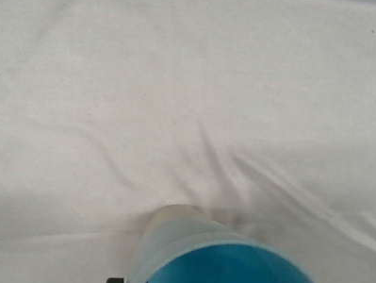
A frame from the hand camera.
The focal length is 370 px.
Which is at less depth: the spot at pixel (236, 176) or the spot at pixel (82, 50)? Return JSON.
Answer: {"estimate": "spot at pixel (82, 50)"}
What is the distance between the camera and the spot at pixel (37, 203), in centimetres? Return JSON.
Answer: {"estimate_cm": 40.4}
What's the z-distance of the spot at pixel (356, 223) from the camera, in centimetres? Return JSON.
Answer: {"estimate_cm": 54.0}
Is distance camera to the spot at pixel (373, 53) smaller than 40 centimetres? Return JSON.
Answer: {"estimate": false}
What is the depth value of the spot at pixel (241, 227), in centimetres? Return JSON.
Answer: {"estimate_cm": 48.6}
